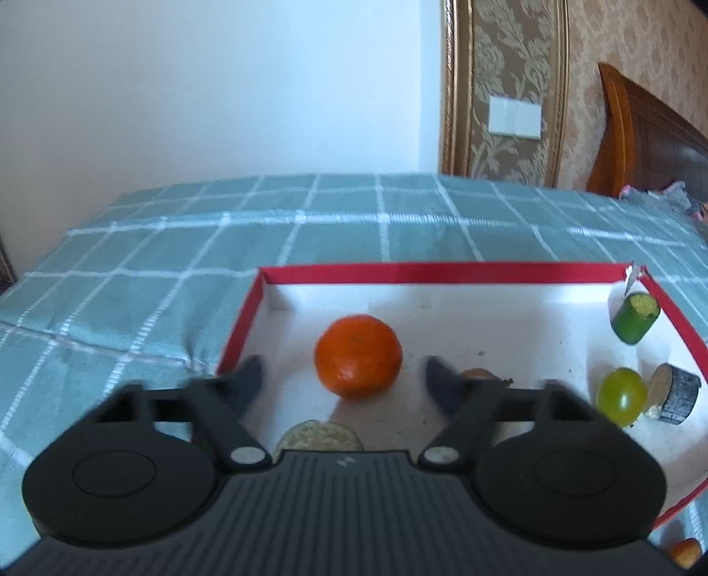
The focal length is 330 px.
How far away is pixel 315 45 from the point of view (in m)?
0.57

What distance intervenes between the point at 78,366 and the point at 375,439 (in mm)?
211

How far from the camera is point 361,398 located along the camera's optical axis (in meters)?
0.16

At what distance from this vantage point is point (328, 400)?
16.6 centimetres

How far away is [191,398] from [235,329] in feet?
0.29

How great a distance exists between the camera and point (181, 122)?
598 mm

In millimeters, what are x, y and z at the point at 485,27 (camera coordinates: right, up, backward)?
(310, 559, -522)

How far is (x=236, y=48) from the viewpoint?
53.9 cm

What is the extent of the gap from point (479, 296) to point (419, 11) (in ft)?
2.34

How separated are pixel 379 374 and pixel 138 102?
75.4 cm

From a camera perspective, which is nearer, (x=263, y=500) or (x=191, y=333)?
(x=263, y=500)

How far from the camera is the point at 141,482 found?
4.4 cm

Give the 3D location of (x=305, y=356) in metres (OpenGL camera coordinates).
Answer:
(-0.023, -0.045, -0.192)

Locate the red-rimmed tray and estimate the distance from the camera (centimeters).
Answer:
[443,271], 21.7 centimeters

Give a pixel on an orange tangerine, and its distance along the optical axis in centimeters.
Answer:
(359, 357), 14.9 centimeters

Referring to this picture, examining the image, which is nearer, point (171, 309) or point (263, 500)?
point (263, 500)

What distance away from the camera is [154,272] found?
0.28 m

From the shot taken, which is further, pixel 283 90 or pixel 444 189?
pixel 283 90

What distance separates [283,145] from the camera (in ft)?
2.23
